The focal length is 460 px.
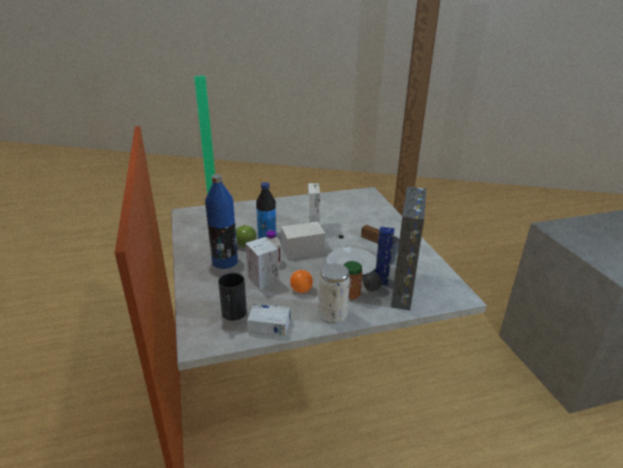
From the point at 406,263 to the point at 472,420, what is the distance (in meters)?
0.98

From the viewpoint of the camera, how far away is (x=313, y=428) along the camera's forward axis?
6.006 feet

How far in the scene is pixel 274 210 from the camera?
1611mm

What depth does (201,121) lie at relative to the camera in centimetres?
279.8

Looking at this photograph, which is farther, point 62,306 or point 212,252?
point 62,306

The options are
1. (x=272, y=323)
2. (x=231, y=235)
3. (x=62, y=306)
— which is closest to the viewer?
(x=272, y=323)

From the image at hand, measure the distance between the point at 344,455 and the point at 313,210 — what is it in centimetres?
92.6

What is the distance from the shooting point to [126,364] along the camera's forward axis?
2111 millimetres

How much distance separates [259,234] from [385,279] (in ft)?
1.61

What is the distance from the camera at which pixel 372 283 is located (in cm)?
139.4

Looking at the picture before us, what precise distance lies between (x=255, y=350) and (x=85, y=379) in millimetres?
1221

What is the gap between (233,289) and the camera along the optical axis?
4.100 ft

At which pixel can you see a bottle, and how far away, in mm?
(266,212), 1597 mm

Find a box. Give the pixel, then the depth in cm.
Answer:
(384,253), 140.0 cm

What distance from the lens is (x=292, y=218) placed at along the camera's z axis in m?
1.83

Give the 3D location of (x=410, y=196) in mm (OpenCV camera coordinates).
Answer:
(282, -107, 1317)

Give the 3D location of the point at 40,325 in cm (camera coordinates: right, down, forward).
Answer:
(-136.8, 45.9, 233.0)

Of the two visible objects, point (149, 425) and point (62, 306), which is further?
point (62, 306)

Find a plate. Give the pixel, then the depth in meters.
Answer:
(353, 255), 1.593 meters

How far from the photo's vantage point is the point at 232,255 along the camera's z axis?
1.51m
